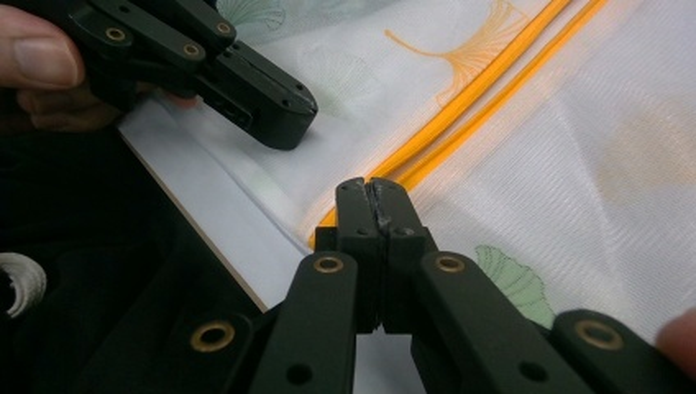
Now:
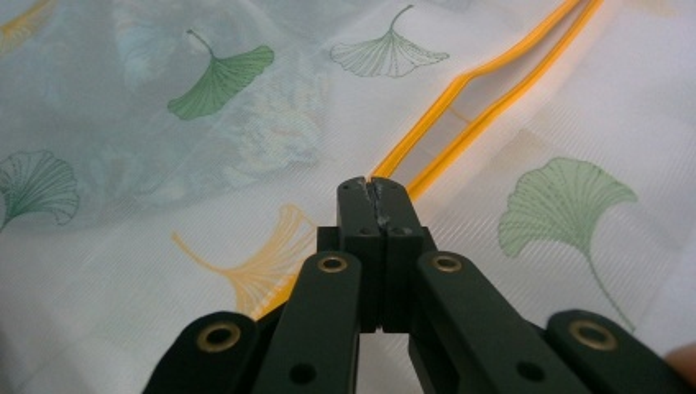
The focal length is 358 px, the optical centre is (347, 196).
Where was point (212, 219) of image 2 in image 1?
[400, 16]
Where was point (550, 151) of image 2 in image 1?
out of view
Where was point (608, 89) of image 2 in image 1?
out of view
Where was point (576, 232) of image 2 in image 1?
out of view
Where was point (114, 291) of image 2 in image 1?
[317, 78]
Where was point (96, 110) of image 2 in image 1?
out of view
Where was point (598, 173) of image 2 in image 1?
out of view
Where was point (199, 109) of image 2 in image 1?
out of view
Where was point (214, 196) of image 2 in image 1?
[397, 0]
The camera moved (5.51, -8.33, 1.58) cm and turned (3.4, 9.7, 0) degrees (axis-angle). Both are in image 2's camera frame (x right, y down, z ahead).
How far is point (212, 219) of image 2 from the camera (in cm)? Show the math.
In image 1: (400, 16)
Lens distortion: small
Without the rotation = (400, 16) rotated by (-3.4, -9.7, 0) degrees = (338, 44)
Parallax in y = 44 − 219 = -175 px
Pixels from centre = 44 − 196 = -152 px
Depth = (focal length × move down − pixels from centre × move ahead) / parallax = (358 × (-8.33) − (-152) × 1.58) / (-175) = (-2982.14 − (-240.16)) / (-175) = -2741.98 / (-175) = 15.7 cm
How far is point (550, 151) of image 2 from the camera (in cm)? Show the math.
In image 1: out of view, so can't triangulate
Depth by eye ≈ 15.0 cm
